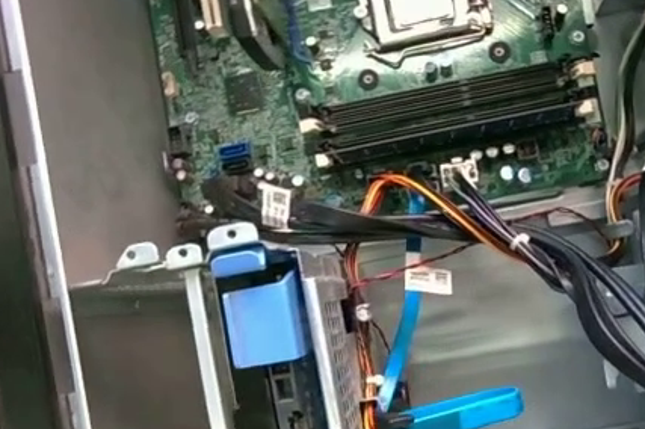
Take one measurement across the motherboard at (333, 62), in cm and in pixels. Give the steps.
Actual size ≈ 24.4 cm
Opposite edges: (160, 62), (592, 62)
Size in pixels = 592 - 160 = 432 px
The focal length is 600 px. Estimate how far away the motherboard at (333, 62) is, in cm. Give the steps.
Distance from the camera = focal length × actual size / size in pixels = 600 × 24.4 / 432 = 33.9 cm
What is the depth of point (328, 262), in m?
0.259
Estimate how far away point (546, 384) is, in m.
0.349
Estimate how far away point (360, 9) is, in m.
0.336
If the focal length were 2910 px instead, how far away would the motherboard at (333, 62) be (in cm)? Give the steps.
Distance from the camera = focal length × actual size / size in pixels = 2910 × 24.4 / 432 = 164.4 cm
